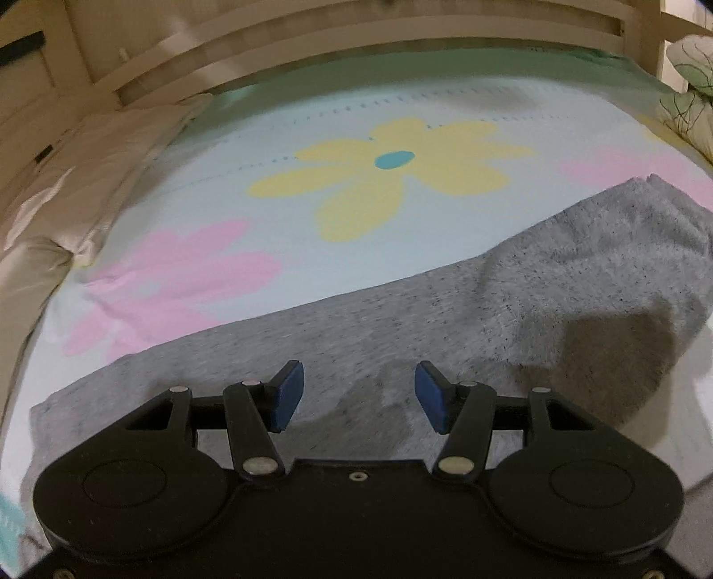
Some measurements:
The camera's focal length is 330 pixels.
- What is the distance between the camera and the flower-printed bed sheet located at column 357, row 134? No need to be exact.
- ~429 millimeters
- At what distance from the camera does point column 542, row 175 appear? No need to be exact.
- ~305 millimeters
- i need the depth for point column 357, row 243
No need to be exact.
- ~281 millimeters
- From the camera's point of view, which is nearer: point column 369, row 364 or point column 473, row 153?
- point column 369, row 364
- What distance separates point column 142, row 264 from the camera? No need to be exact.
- ~331 millimeters
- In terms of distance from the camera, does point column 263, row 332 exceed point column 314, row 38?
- no
